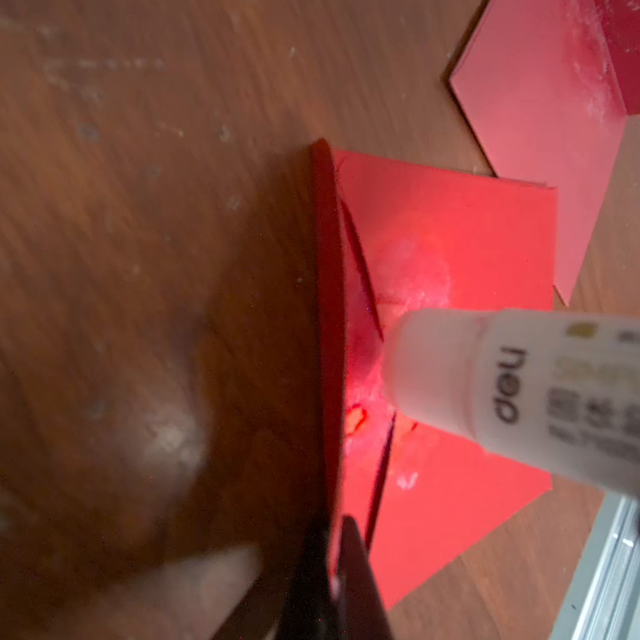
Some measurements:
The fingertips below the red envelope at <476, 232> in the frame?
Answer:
Yes.
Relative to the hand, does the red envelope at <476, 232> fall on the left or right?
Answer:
Right.
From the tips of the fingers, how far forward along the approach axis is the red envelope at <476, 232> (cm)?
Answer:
Around 5.9 cm.
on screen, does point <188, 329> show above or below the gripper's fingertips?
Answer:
Above.
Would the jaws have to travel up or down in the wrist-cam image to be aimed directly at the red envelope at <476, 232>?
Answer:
Up.
